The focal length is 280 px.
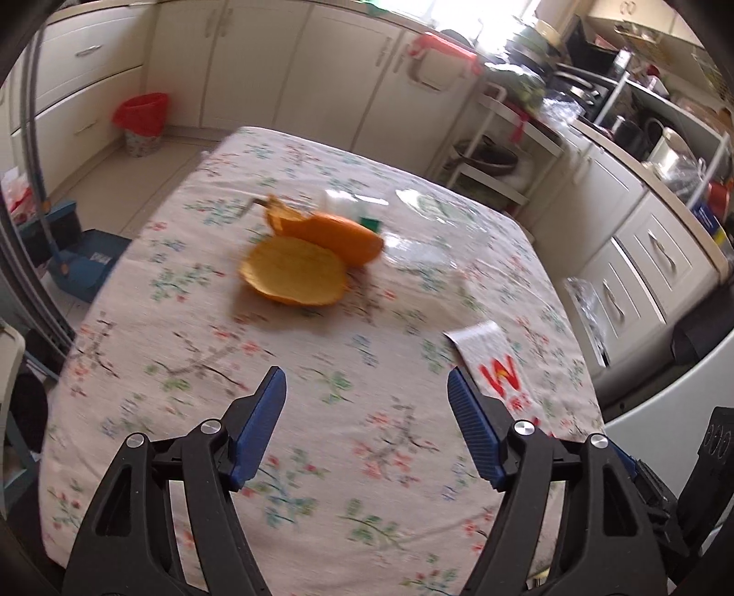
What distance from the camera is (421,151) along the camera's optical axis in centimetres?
111.0

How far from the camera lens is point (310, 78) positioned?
86.6 centimetres

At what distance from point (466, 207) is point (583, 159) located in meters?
0.821

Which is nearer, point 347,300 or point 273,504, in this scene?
point 273,504

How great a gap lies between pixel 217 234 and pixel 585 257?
99.3 centimetres

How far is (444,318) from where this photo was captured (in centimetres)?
23.8

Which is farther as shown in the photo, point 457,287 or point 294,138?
point 294,138

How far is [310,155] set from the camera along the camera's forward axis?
33.2 centimetres

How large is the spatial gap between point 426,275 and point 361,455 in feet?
0.582

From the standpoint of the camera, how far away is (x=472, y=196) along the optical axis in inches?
40.67

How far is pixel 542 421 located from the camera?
0.199 meters

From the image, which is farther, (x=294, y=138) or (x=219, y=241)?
(x=294, y=138)

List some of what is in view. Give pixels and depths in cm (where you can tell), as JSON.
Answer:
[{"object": "clear plastic wrapper", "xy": [427, 229]}, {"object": "orange peels", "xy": [311, 256], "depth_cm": 19.5}]

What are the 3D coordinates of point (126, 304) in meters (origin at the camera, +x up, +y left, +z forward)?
(-0.004, 0.155, 0.136)

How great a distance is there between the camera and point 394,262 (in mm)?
260

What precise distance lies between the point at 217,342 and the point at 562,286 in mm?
954

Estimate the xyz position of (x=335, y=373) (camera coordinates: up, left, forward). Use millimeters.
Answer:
(-47, 18, 171)

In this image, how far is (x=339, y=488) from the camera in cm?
12.6
